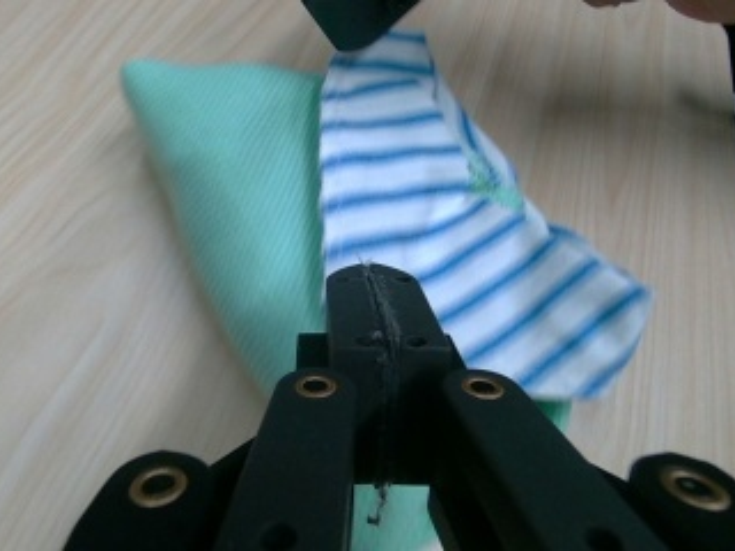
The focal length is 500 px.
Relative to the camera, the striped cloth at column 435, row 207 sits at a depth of 19.0 centimeters.
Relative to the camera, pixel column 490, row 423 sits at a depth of 6.5 centimeters.
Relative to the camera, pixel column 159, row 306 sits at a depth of 15.6 centimeters.
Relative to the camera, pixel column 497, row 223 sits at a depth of 19.8 centimeters.
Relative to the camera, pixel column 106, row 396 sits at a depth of 13.9 centimeters.
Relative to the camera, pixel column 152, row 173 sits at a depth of 17.9 centimeters.
